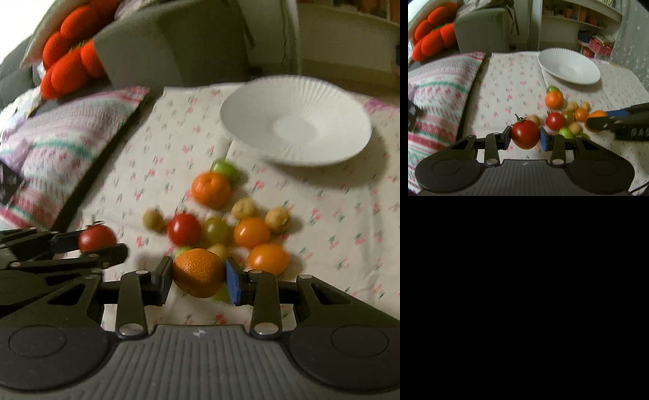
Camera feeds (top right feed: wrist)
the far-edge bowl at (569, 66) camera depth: 37 centimeters
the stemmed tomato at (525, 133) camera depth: 13 centimeters
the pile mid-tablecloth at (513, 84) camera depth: 31 centimeters
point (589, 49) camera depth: 109 centimeters
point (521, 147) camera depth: 13 centimeters
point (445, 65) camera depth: 27 centimeters
